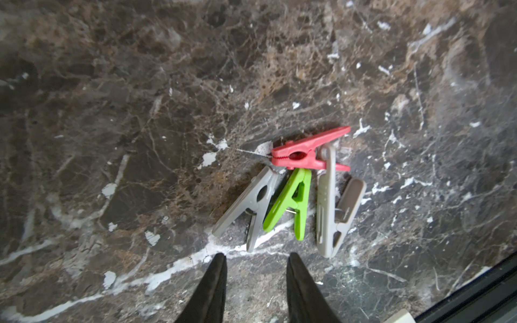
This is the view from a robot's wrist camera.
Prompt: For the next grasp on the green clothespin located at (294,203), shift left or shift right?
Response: right

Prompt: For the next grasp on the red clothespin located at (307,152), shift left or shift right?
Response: right

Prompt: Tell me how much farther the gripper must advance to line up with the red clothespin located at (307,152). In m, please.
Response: 0.044 m

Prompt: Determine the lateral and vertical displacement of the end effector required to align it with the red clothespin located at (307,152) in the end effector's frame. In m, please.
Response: 0.033 m right / 0.040 m up

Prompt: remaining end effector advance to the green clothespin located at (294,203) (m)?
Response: 0.036 m

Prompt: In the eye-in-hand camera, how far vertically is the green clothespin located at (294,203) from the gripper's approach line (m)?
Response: 0.008 m up

